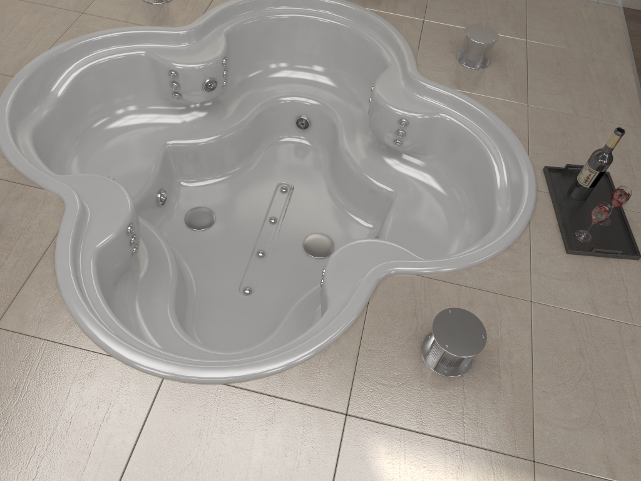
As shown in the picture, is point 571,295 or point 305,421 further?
point 571,295

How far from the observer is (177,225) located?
2.61 m

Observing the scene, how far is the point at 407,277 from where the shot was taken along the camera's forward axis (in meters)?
1.76

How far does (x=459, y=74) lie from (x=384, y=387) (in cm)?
152

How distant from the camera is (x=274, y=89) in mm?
2890

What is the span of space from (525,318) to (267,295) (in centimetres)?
112

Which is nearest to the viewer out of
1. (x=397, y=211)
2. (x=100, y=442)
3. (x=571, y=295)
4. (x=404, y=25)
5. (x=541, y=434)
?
(x=100, y=442)

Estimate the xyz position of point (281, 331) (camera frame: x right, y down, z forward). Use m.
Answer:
(-0.14, 0.34, 2.05)

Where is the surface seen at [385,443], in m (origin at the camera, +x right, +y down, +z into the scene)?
(0.17, 0.53, 1.44)

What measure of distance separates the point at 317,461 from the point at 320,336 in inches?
13.4

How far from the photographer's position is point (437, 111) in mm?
2353

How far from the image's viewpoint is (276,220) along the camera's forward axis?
106 inches

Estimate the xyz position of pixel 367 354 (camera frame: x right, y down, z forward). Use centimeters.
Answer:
(13, 32, 159)

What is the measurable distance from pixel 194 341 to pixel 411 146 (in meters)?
1.25

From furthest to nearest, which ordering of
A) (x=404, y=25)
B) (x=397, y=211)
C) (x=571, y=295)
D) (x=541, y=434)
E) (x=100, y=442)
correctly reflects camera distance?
(x=404, y=25) > (x=397, y=211) > (x=571, y=295) > (x=541, y=434) > (x=100, y=442)

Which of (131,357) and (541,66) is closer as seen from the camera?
(131,357)

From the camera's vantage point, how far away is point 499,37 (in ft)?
8.70

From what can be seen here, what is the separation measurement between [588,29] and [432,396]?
2182 mm

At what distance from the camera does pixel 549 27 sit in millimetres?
2742

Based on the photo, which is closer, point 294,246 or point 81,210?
point 81,210

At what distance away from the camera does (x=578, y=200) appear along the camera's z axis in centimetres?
202

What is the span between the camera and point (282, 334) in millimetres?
2041

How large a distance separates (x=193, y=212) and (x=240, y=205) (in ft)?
0.74
